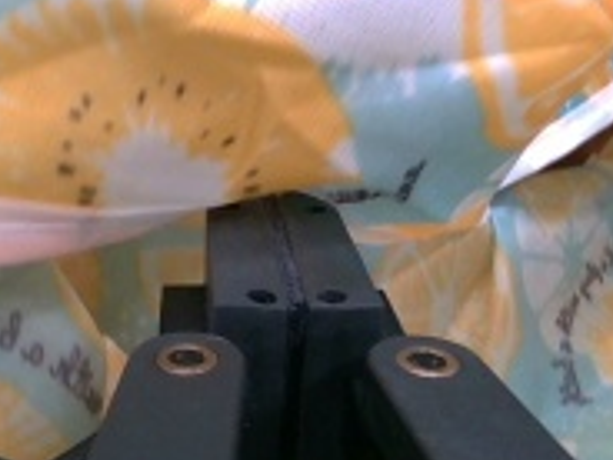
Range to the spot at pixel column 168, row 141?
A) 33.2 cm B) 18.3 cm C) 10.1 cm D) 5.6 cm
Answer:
C) 10.1 cm
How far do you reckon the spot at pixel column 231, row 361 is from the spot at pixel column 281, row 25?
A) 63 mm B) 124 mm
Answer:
A) 63 mm
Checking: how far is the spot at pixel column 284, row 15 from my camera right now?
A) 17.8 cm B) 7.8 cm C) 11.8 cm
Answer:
C) 11.8 cm
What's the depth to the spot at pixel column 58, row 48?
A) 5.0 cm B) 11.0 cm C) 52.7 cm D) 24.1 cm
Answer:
B) 11.0 cm
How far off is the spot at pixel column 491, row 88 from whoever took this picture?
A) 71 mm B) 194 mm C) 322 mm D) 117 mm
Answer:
D) 117 mm
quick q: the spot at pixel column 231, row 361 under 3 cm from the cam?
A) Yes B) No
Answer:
B) No
